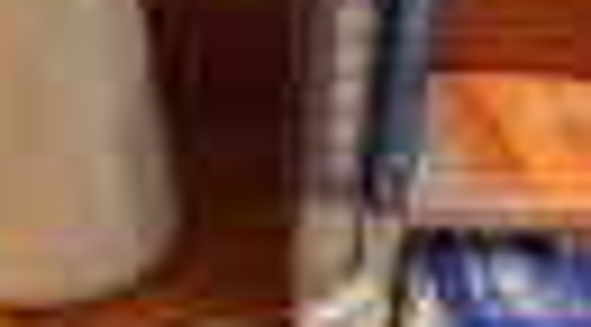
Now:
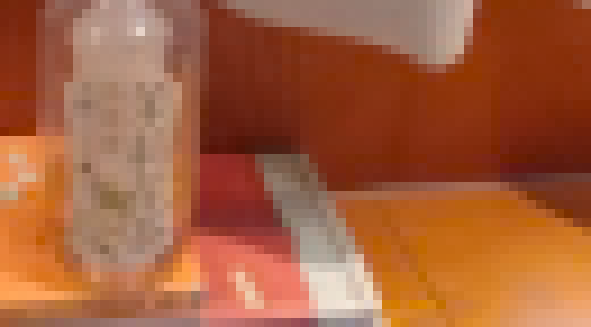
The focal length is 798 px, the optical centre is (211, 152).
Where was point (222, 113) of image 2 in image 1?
out of view
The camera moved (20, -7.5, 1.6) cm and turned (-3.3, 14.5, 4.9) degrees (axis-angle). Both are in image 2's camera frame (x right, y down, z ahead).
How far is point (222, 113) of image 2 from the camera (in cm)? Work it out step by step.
In image 1: out of view, so can't triangulate
Depth by eye ≈ 49.0 cm
